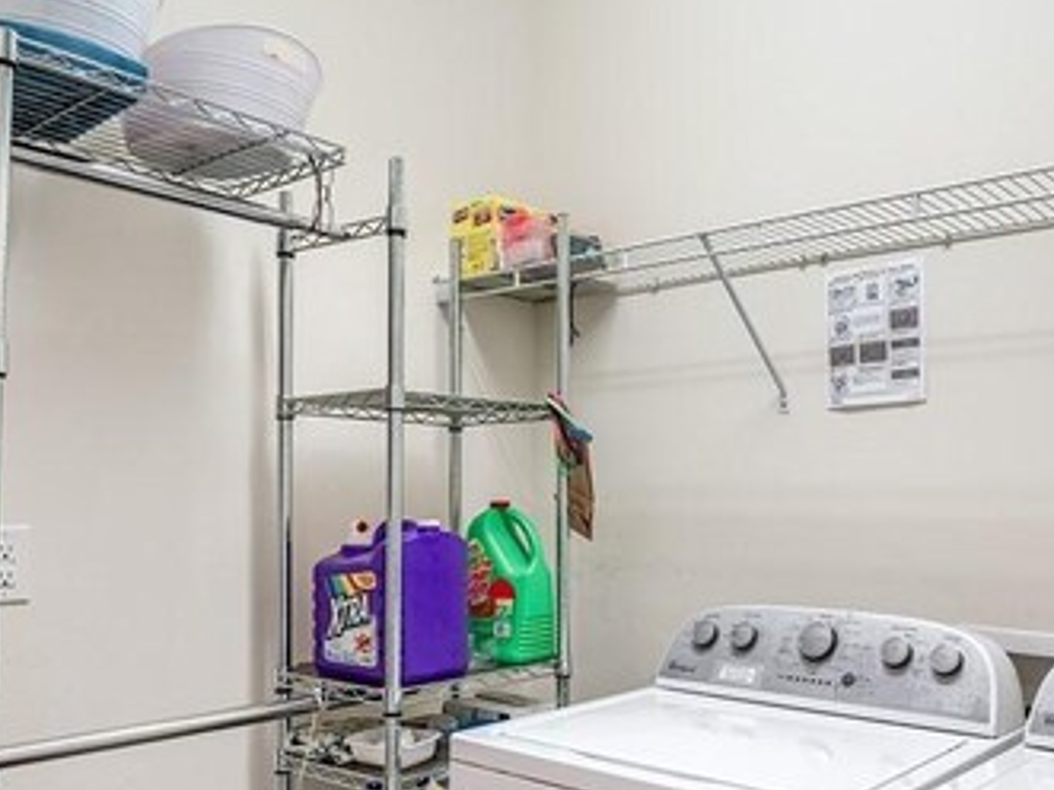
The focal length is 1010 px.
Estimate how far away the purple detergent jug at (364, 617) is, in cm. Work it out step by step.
Edges: (409, 519), (409, 687)
Real span ≈ 31.4 cm
Span in pixels = 687 - 519 = 168 px
Depth = focal length × real span / span in pixels = 1010 × 31.4 / 168 = 188.8 cm
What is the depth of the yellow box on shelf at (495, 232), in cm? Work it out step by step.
Edges: (449, 230), (553, 230)
Real span ≈ 23.5 cm
Span in pixels = 553 - 449 = 104 px
Depth = focal length × real span / span in pixels = 1010 × 23.5 / 104 = 228.2 cm
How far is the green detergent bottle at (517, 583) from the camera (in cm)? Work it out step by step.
Edges: (506, 498), (514, 666)
Real span ≈ 35.2 cm
Span in pixels = √((514 - 506)² + (666 - 498)²) = 168 px
Depth = focal length × real span / span in pixels = 1010 × 35.2 / 168 = 211.6 cm
